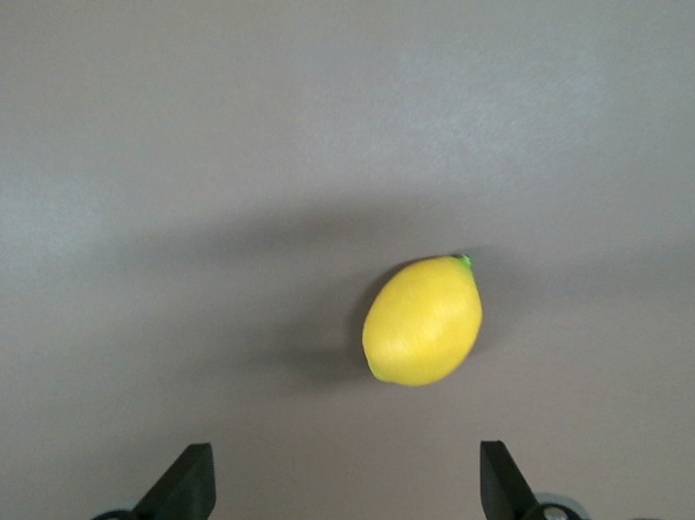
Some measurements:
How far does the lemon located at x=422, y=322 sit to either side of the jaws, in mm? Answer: 35 right
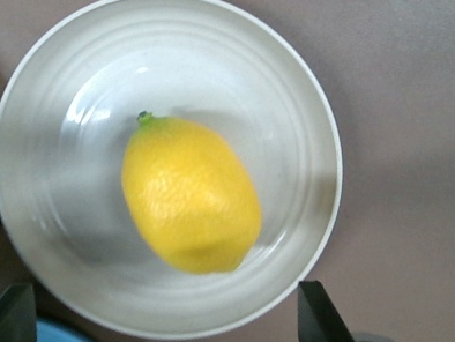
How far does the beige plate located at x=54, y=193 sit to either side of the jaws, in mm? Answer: 76 left
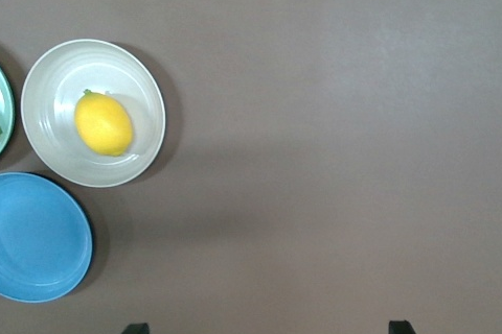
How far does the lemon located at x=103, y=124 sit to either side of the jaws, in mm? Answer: 230 left
